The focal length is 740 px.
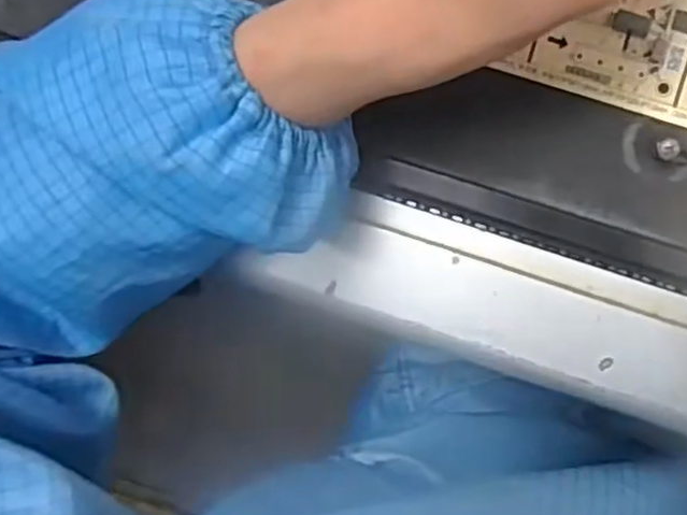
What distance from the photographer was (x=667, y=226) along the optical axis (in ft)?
0.870

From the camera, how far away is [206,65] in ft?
0.673

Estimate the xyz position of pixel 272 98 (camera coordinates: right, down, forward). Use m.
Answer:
(-0.018, -0.045, 0.209)

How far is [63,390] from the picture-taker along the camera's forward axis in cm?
27.3

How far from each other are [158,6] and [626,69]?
0.534 ft

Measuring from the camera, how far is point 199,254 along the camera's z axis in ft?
0.831

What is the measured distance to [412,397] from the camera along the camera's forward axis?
1.482ft

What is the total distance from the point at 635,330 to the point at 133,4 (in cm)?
20.0

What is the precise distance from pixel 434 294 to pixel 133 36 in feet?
0.456

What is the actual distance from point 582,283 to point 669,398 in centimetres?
5.1

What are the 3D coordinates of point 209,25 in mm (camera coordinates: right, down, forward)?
(-37, -67, 213)

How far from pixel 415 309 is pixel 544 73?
10.2 centimetres

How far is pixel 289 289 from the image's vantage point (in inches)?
11.72

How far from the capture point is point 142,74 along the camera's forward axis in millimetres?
201

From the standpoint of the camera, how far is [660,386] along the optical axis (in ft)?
0.868

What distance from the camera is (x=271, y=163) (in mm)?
213

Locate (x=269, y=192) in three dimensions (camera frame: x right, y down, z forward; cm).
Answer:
(-1.9, -1.9, 21.4)

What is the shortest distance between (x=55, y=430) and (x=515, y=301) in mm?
157
